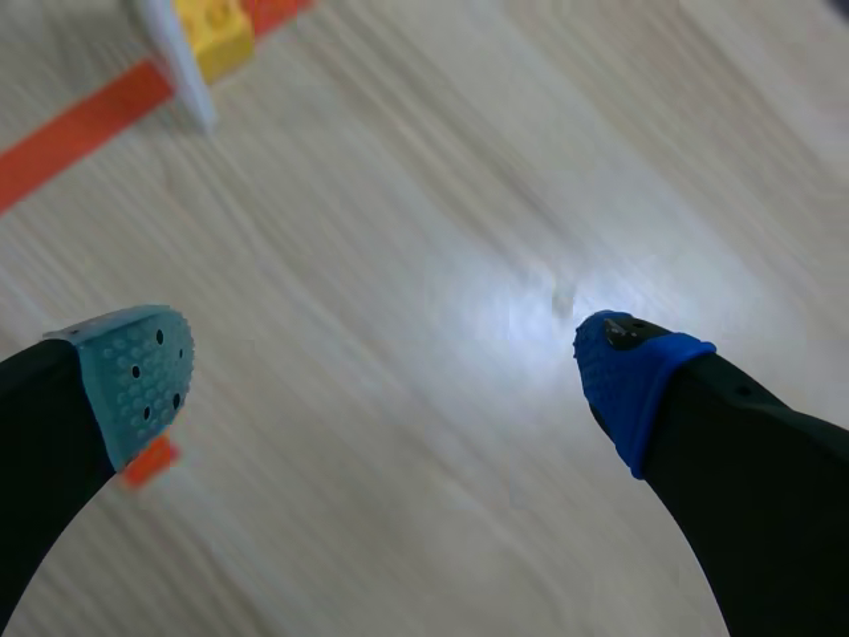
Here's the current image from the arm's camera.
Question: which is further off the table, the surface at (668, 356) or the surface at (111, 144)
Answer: surface at (668, 356)

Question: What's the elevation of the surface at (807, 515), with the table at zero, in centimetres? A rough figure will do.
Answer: 15

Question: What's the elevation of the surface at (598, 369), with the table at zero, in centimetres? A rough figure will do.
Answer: 11

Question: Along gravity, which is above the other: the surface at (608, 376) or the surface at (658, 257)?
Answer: surface at (608, 376)

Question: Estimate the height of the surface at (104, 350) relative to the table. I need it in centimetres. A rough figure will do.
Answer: 12

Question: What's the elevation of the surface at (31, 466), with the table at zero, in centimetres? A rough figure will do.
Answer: 13

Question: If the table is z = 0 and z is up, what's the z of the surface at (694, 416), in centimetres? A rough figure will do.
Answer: 14

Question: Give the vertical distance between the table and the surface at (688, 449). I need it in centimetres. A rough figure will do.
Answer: 13

